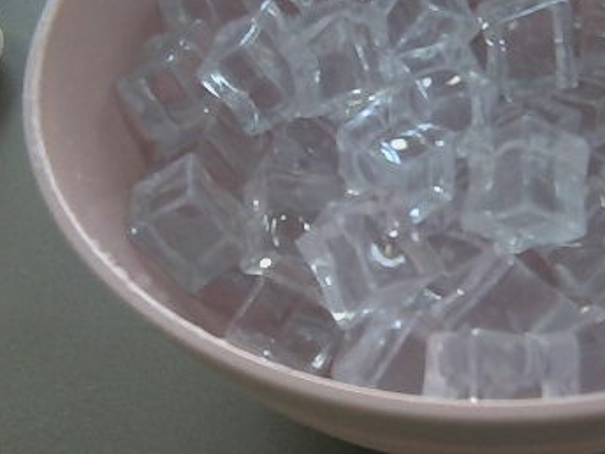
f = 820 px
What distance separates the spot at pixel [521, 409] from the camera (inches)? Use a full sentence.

The depth of the spot at pixel [521, 409] is 4.6in.

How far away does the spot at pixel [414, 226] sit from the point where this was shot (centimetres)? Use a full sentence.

The spot at pixel [414, 226] appears at a camera distance of 18.4cm.

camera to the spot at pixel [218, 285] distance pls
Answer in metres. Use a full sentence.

Looking through the camera, the spot at pixel [218, 285] is about 0.194m away.

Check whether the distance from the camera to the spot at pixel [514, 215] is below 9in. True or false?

true

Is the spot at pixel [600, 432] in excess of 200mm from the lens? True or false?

false

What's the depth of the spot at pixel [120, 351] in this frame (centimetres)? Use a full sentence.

The camera sees the spot at pixel [120, 351] at a depth of 25.1cm.

